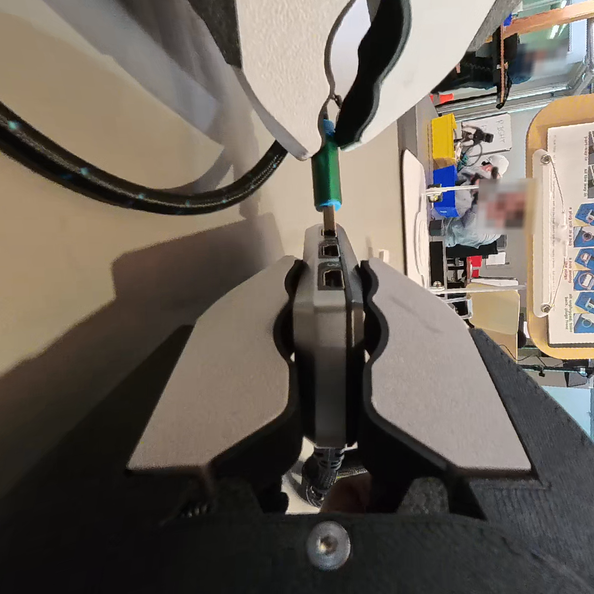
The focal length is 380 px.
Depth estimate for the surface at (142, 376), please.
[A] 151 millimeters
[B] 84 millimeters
B
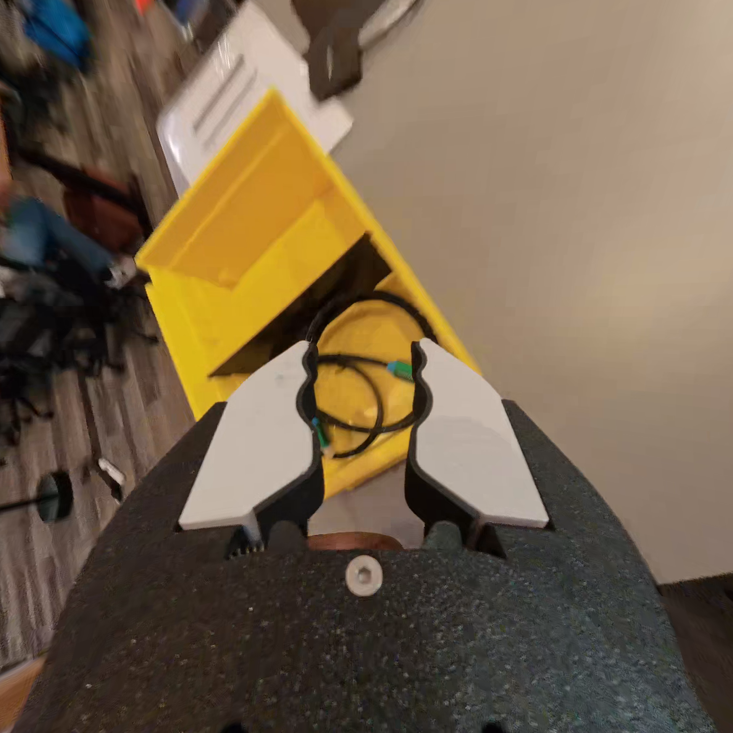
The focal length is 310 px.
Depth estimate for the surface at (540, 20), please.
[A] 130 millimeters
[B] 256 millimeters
B
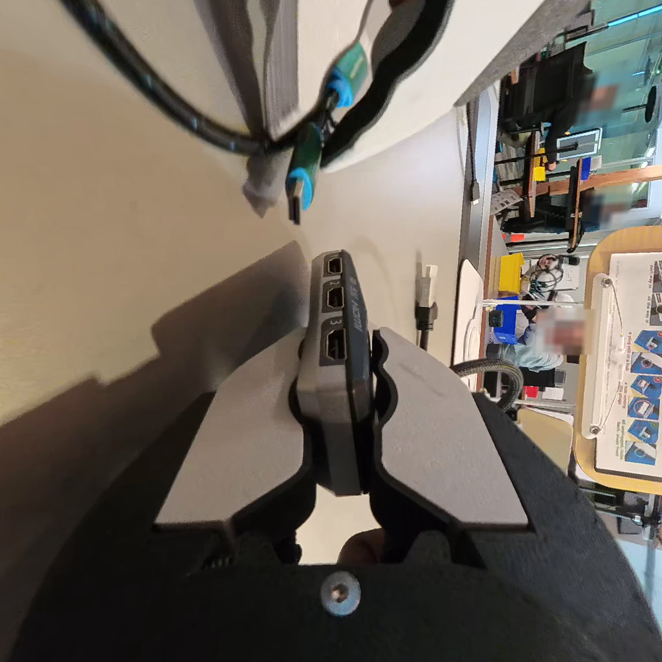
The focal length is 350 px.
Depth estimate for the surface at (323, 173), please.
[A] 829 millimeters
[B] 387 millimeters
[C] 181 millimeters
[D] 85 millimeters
C
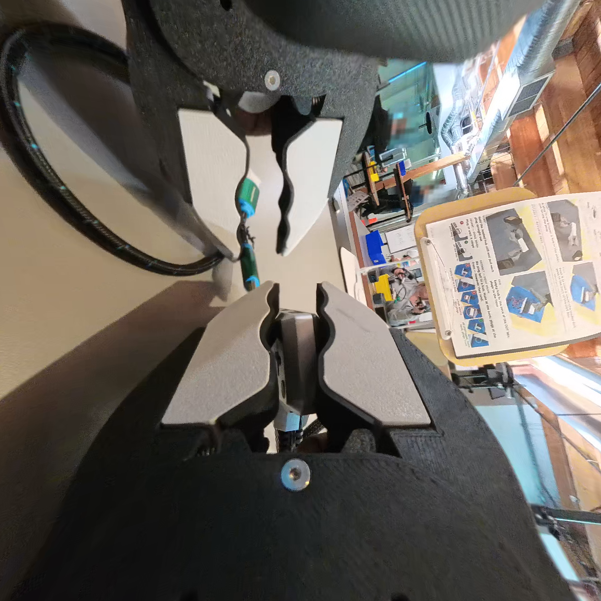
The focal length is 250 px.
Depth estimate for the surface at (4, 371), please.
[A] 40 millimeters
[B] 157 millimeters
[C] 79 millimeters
C
